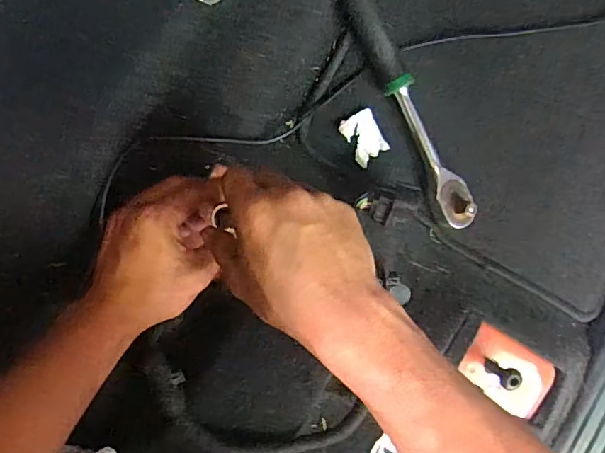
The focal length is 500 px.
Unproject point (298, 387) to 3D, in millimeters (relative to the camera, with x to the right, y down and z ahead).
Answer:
(-4, 143, 444)

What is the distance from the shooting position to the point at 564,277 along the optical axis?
540 millimetres

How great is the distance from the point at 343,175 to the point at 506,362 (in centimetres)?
24.0

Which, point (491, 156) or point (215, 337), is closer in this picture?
point (215, 337)

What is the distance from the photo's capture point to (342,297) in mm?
292

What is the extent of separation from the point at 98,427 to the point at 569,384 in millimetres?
461

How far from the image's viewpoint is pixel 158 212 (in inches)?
14.10

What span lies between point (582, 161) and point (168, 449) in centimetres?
50.3

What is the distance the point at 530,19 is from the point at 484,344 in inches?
13.37

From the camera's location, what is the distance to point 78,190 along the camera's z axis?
1.126 feet

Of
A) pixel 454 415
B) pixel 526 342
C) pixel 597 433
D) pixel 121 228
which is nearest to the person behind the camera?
pixel 454 415

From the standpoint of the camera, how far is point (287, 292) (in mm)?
294

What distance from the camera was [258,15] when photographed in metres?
0.419

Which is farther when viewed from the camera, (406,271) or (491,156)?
(491,156)

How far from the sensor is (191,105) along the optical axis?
40.1cm

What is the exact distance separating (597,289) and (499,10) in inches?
12.26

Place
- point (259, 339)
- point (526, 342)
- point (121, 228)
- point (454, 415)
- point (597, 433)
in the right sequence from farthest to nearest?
point (597, 433)
point (526, 342)
point (259, 339)
point (121, 228)
point (454, 415)

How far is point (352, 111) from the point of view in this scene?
482 millimetres

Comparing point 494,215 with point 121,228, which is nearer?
point 121,228

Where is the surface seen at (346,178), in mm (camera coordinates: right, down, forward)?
(42, -47, 487)

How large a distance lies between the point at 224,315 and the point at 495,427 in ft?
0.812

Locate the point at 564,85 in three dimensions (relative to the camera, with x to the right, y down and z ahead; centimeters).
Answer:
(27.7, -14.9, 55.3)

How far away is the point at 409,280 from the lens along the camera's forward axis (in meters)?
0.484
